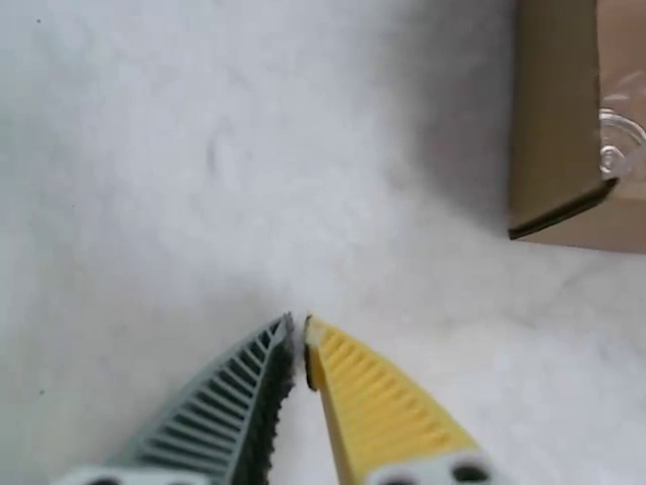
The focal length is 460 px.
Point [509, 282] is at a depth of 0.152 m.
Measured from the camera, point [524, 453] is 0.147 m away.
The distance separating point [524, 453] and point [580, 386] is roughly 0.028 m.
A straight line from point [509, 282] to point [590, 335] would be 0.031 m long.
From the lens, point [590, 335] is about 0.150 m away.
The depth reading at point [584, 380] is 0.149 m.
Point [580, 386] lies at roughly 0.149 m from the camera.
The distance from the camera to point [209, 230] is 0.155 m.
